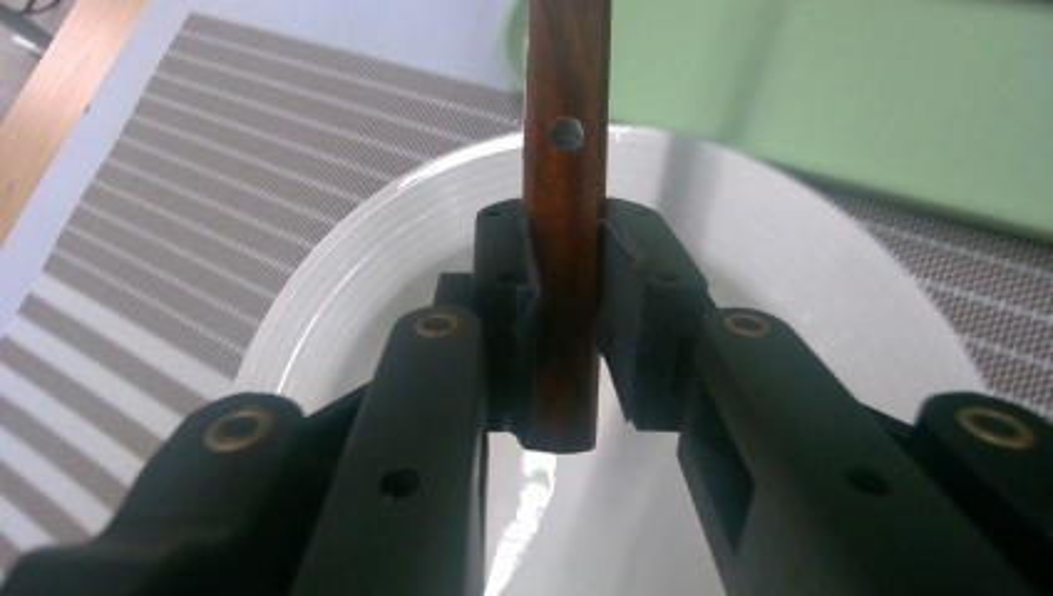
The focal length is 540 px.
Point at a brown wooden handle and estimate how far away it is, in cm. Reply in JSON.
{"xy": [567, 55], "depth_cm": 8.7}
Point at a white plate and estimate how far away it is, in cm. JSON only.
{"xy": [790, 264], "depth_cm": 14.2}
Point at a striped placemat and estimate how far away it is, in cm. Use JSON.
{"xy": [279, 122], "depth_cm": 24.3}
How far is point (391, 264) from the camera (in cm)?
17.5
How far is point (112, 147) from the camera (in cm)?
26.8
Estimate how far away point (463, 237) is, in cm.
17.3
